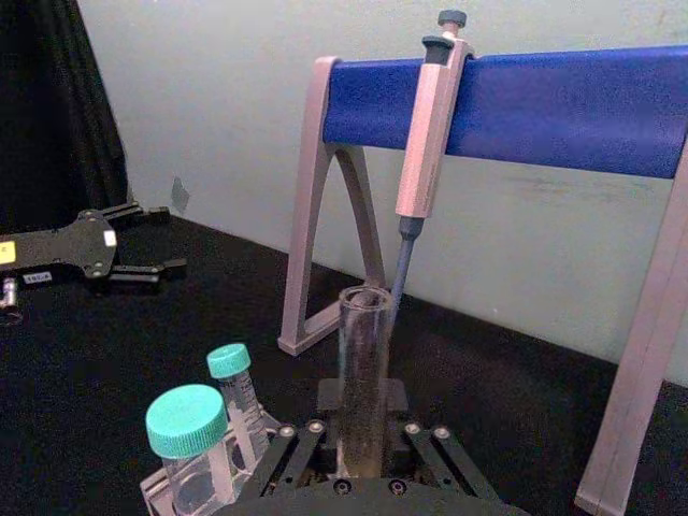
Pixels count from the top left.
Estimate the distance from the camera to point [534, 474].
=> 292 mm
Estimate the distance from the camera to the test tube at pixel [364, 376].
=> 135 mm
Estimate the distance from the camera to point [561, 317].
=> 421 mm
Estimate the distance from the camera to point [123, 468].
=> 306 mm
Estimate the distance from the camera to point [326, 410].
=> 141 mm
